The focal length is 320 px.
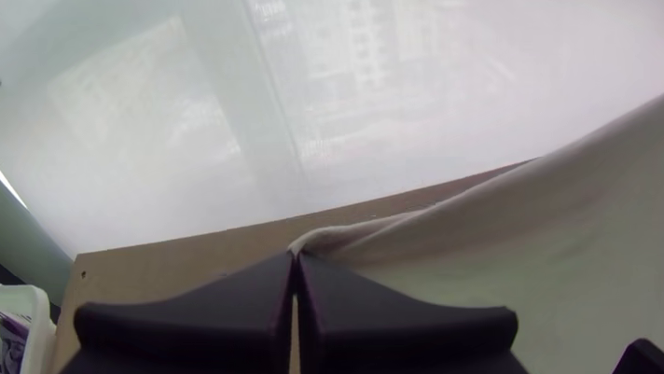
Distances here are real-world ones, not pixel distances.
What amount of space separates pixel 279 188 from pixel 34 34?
20.20 inches

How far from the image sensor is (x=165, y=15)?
336 mm

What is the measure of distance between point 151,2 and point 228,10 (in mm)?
107

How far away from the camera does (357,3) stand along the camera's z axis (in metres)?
0.361

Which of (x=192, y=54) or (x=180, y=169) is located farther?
(x=180, y=169)

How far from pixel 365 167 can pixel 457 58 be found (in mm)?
242

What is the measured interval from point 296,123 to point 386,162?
176 millimetres

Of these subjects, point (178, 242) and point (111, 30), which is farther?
point (111, 30)

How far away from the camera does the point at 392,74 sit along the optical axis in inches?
17.16

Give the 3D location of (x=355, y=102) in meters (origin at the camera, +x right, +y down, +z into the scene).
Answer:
(0.037, -0.124, 0.463)

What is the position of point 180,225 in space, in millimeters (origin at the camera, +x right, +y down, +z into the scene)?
(-302, 79, 593)

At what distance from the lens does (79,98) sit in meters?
0.386

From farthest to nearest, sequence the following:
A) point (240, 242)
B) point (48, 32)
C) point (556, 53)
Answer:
point (556, 53), point (48, 32), point (240, 242)

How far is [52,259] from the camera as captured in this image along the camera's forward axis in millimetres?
621

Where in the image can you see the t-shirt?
(615,225)

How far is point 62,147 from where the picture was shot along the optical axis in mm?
435

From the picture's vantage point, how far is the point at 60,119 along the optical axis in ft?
1.313

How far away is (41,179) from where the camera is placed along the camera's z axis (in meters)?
0.464
